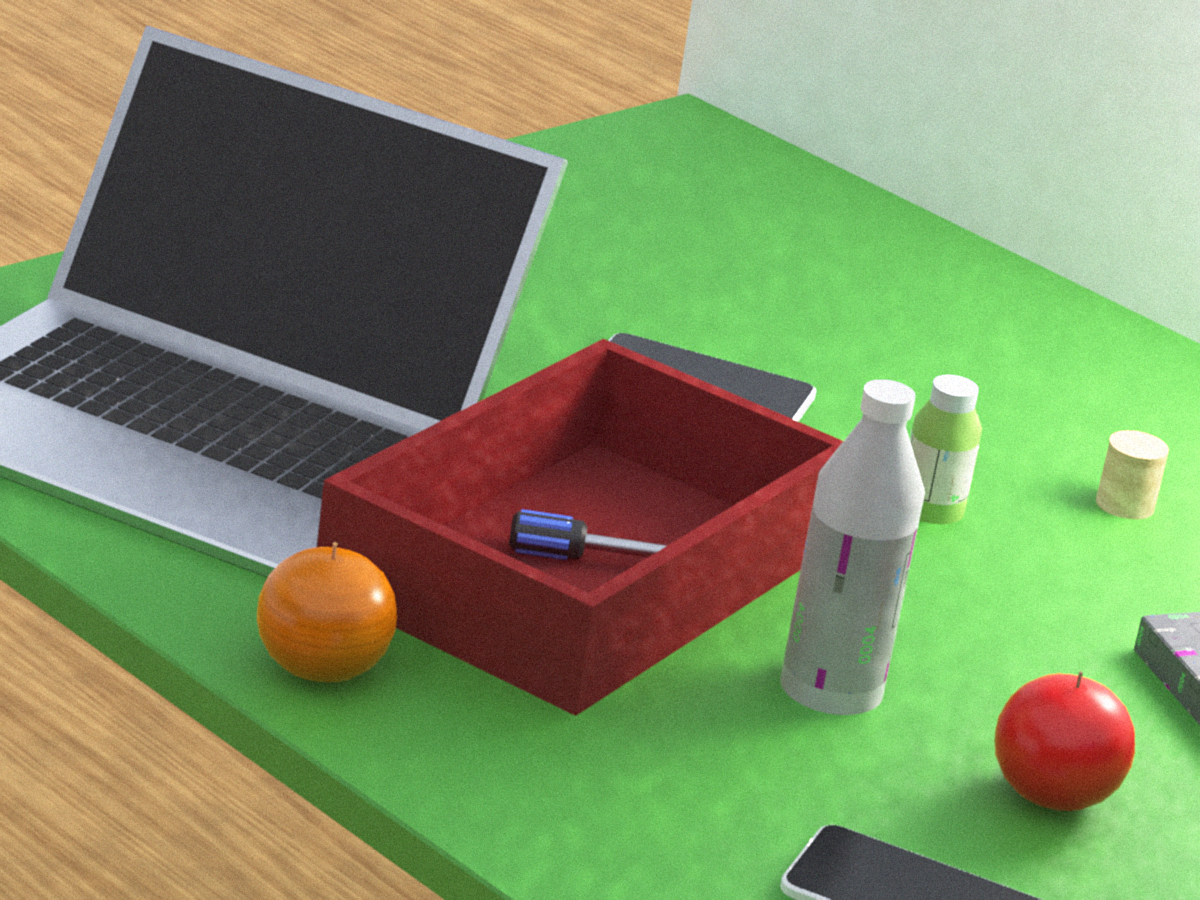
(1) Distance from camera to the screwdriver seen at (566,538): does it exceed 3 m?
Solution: No
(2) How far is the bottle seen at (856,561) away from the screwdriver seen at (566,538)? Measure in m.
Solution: 0.23
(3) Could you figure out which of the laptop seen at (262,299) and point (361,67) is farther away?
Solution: point (361,67)
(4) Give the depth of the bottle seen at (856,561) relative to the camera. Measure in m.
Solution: 2.03
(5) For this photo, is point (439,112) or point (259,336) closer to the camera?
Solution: point (259,336)
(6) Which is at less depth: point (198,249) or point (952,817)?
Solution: point (952,817)
